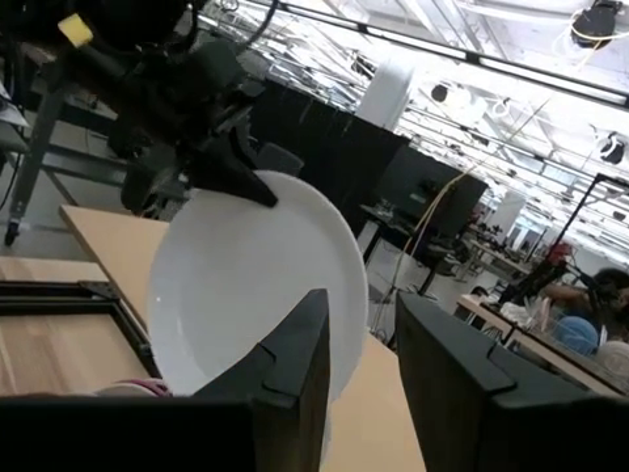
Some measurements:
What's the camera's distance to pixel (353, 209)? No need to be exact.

I'd say 540cm.

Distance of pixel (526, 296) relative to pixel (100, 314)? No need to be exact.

Roughly 261cm.

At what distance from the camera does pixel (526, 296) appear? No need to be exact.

About 269cm from the camera.

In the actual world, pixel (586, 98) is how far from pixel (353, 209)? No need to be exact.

288cm

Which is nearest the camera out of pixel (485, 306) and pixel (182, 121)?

Pixel (182, 121) is nearer the lens.

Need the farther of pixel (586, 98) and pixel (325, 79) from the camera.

Pixel (325, 79).

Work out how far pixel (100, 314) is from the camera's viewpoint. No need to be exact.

Its depth is about 77cm.

